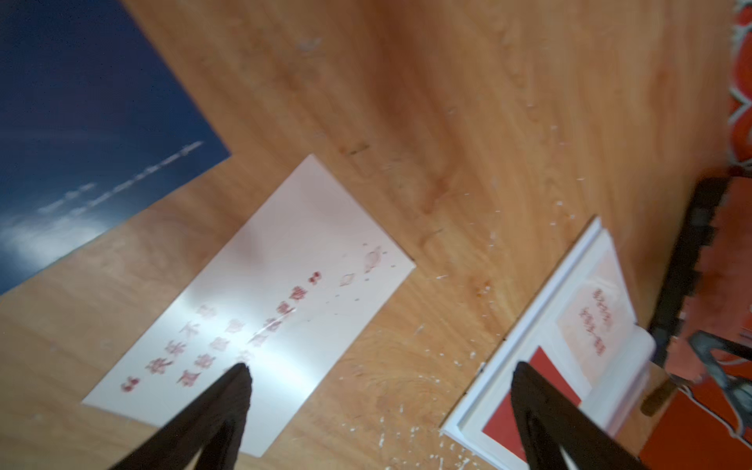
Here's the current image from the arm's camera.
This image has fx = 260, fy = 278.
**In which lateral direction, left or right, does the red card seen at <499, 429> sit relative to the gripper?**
right

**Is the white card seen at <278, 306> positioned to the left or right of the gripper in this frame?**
left

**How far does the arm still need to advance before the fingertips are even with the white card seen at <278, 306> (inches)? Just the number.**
1.8

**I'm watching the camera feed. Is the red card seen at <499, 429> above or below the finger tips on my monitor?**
below

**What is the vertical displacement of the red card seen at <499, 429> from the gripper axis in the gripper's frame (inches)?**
down by 7.6

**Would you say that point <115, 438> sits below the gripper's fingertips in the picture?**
yes

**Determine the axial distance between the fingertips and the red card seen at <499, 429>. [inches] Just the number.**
3.3

